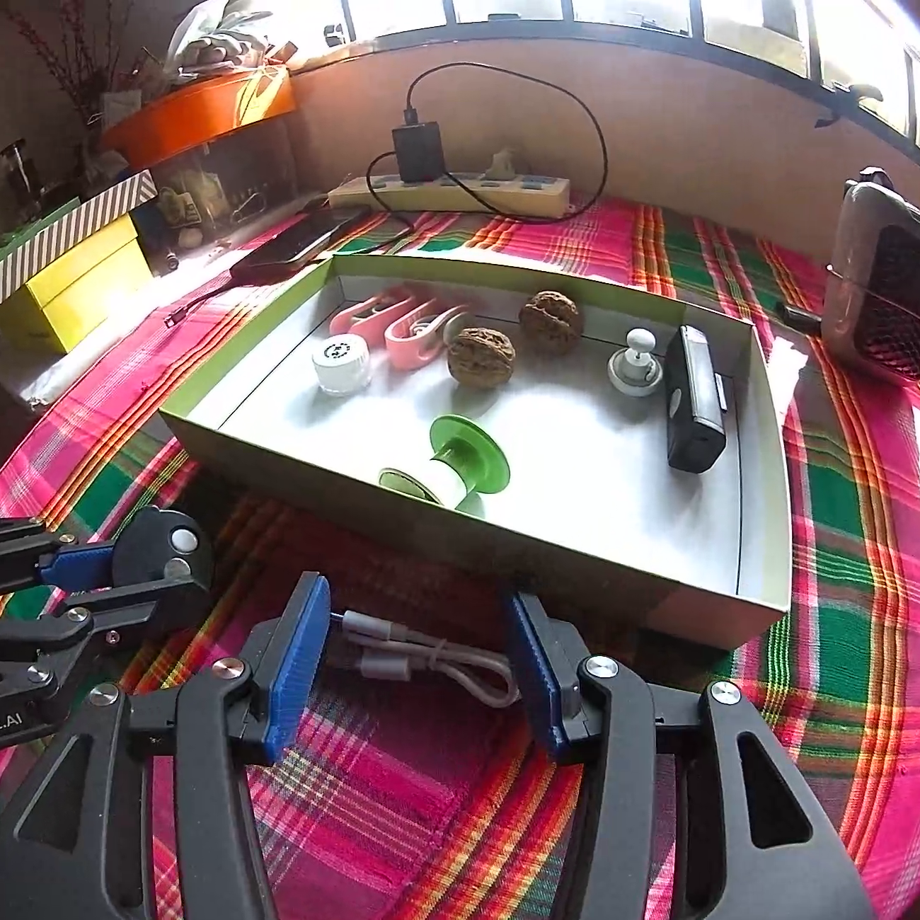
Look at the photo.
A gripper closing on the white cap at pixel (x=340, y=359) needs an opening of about 2.5 centimeters.
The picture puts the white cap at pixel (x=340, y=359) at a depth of 19.3 centimeters.
